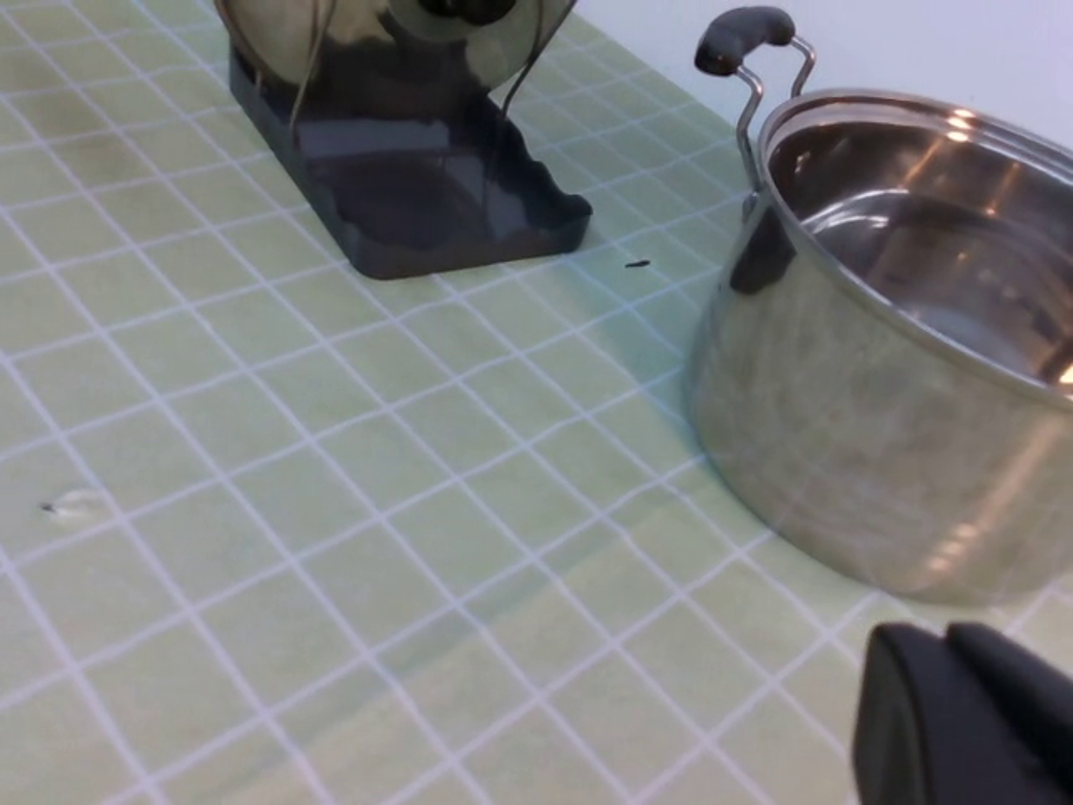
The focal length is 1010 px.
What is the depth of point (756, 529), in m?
0.463
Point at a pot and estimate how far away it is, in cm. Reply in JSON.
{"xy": [906, 371], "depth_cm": 38.2}
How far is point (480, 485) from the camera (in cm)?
43.8
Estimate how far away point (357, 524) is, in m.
0.407
